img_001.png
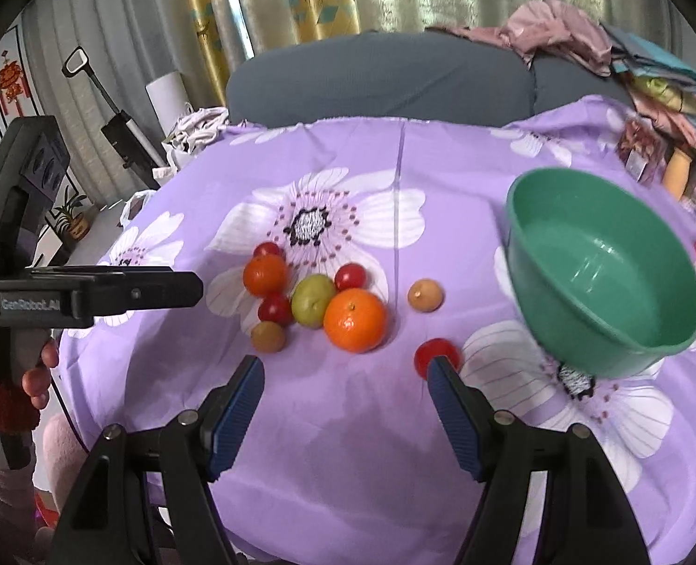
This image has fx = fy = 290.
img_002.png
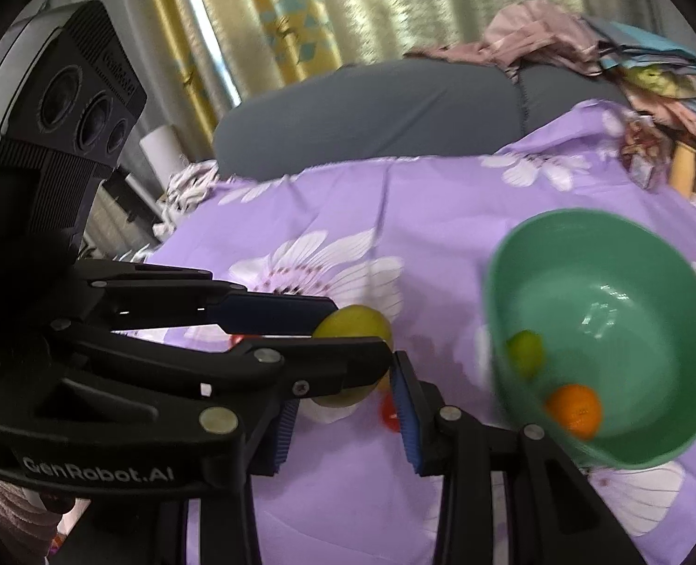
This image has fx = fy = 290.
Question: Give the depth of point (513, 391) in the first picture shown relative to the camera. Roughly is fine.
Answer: 5 in.

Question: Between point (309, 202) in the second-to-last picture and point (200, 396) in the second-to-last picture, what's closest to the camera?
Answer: Point (200, 396) in the second-to-last picture.

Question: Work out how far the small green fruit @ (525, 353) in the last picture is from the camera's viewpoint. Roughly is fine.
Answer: 6 in.

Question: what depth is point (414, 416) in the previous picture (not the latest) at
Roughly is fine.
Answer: 6 in.

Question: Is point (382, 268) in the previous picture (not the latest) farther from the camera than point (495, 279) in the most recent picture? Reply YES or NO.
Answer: YES.

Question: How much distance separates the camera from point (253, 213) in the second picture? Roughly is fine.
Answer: 19 in.

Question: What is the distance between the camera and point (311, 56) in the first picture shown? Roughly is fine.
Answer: 20 in.

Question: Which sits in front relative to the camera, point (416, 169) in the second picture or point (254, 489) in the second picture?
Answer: Point (254, 489) in the second picture.

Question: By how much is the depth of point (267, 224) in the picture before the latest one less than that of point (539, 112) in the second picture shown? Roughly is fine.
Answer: 3 in.

